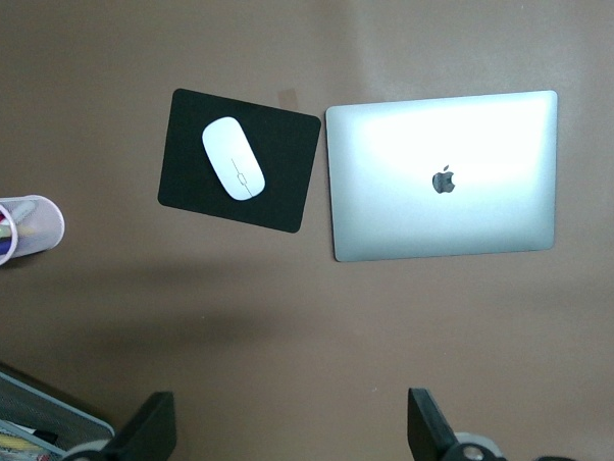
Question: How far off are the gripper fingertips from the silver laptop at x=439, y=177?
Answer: 17.0 in.

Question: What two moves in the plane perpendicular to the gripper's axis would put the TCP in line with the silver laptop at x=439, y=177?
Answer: Right 6.7 in, up 4.9 in.

